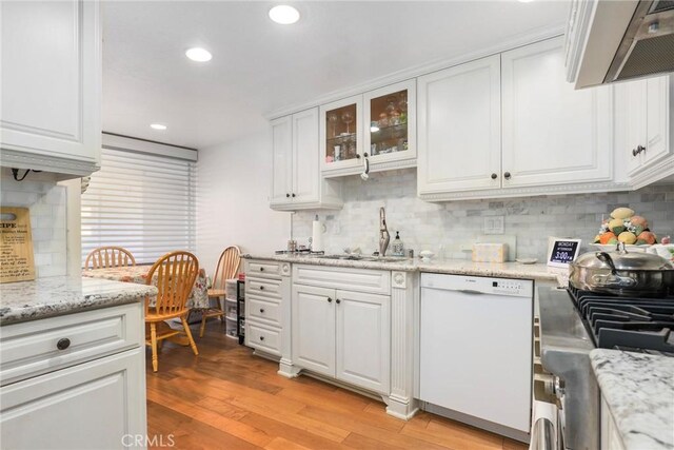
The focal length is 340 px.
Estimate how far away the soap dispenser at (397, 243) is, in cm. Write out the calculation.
Edge pixels: (396, 230), (399, 256)
Physical size ≈ 20.8 cm
Size in the image = √((399 - 396)² + (256 - 230)²) = 26 px
Depth = focal length · physical size / size in the image = 340 · 20.8 / 26 = 272.0 cm
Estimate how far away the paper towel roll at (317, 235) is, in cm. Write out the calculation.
Edge pixels: (318, 220), (316, 251)
Physical size ≈ 29.2 cm
Size in the image = √((318 - 316)² + (251 - 220)²) = 31 px
Depth = focal length · physical size / size in the image = 340 · 29.2 / 31 = 320.3 cm
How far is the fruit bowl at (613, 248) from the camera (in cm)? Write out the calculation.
Edge pixels: (588, 247), (650, 248)
Physical size ≈ 27.8 cm
Size in the image = √((650 - 588)² + (248 - 247)²) = 62 px
Depth = focal length · physical size / size in the image = 340 · 27.8 / 62 = 152.5 cm
